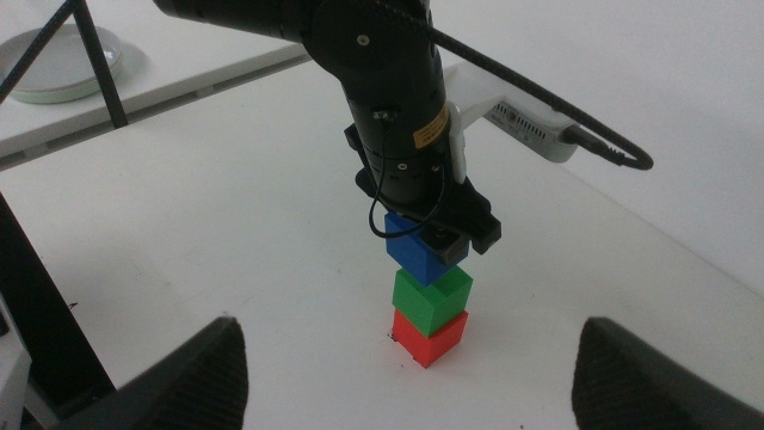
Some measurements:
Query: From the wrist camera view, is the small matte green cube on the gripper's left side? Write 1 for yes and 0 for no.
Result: 0
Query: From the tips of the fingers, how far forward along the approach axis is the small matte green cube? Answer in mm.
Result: Roughly 301 mm ahead of the tips.
